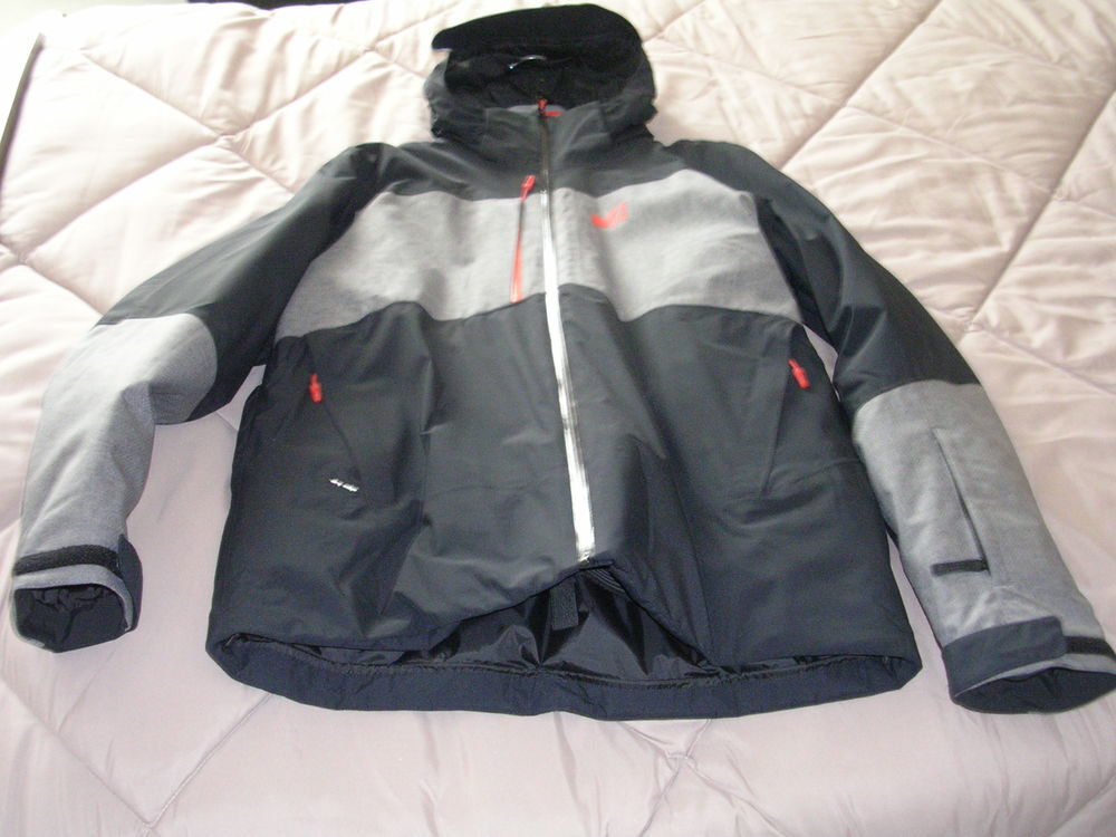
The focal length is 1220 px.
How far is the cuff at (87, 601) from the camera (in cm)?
107.5
